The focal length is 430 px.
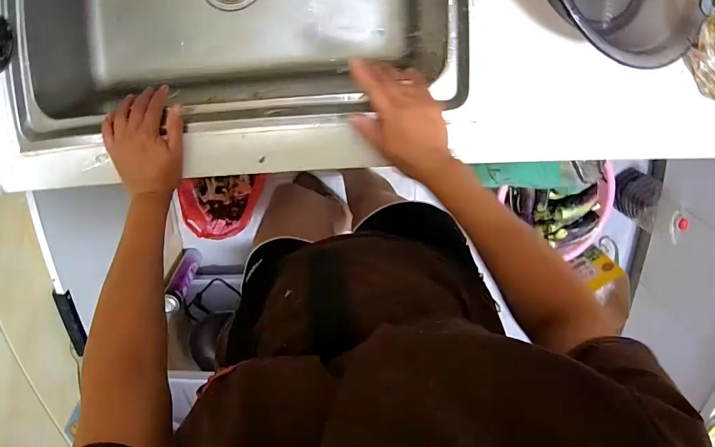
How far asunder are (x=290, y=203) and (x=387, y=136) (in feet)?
1.28

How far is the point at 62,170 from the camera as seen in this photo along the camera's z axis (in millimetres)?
497

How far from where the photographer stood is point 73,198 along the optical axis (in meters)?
0.56

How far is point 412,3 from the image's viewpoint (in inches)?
23.45

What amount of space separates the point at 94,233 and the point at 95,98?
233 mm

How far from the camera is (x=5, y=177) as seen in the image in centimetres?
46.6

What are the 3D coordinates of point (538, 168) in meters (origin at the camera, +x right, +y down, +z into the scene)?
(0.381, -0.110, 0.835)

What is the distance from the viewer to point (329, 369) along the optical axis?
0.897 ft

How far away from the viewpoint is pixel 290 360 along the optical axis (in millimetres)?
287

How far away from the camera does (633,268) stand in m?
1.63

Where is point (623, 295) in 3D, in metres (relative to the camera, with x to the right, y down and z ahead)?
(1.046, 0.297, 1.423)

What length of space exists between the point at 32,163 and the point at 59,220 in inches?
5.06

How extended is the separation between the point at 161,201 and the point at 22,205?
1.079ft

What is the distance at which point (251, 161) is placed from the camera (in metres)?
0.50

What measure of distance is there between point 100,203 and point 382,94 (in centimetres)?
45.9

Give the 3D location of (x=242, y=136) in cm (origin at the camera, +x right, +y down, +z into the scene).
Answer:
(-13.9, -10.5, 49.4)

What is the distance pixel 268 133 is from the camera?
1.629 feet
